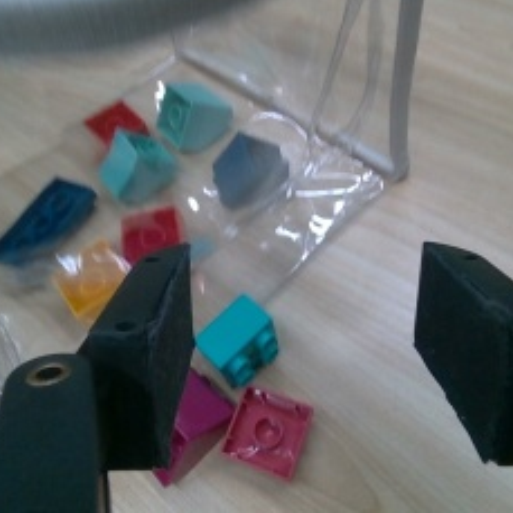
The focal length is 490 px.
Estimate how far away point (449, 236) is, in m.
0.258
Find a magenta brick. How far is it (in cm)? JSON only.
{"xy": [193, 413], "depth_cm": 20.6}
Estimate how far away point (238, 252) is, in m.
0.269
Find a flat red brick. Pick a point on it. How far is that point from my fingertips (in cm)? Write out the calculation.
Where the fingertips would meet: pixel (302, 272), depth: about 11.2 cm
Flat red brick: pixel (269, 431), depth: about 21.0 cm
Forward = object depth - fingertip depth = 21.0 - 11.2 = 9.8 cm
Right of the fingertips: about -0.6 cm
Down from the fingertips: about 7.4 cm
Distance = sqrt(forward^2 + right^2 + down^2) = sqrt(9.8^2 + (-0.6)^2 + 7.4^2) = 12.3 cm
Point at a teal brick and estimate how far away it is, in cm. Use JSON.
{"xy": [238, 339], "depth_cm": 20.9}
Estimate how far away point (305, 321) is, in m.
0.243
